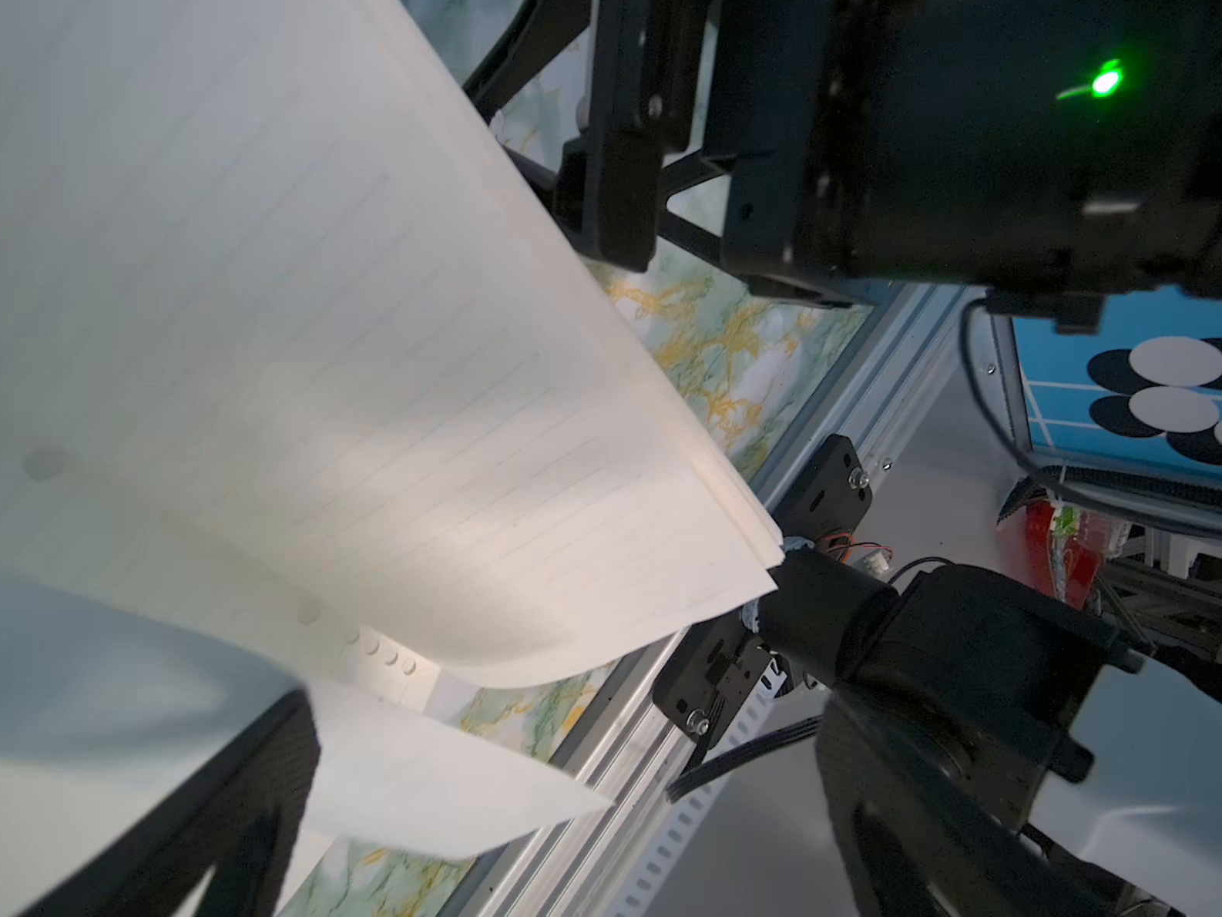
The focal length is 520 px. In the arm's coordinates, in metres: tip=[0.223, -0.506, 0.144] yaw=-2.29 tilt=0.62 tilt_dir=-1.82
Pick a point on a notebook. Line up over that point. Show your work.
Notebook: at (385, 366)
Spot straight below the gripper: (378, 510)
Offset right in the image ≈ -0.017 m
Offset up in the image ≈ 0.059 m
Image right, in the arm's axes = (cos(yaw), sin(yaw)) = (cos(-2.29), sin(-2.29)) = (-0.659, -0.752)
Image up, in the arm's axes = (-sin(yaw), cos(yaw)) = (0.752, -0.659)
Move = offset right × image right + offset up × image up = -0.017 × (-0.659, -0.752) + 0.059 × (0.752, -0.659) = (0.056, -0.026) m
Goal = tip + move = (0.223, -0.506) + (0.056, -0.026) = (0.279, -0.532) m
Distance to move = √(0.056² + (-0.026)²) = 0.062 m
Lined up before the move (within 0.02 m)? 0.062 ≥ 0.02, so no
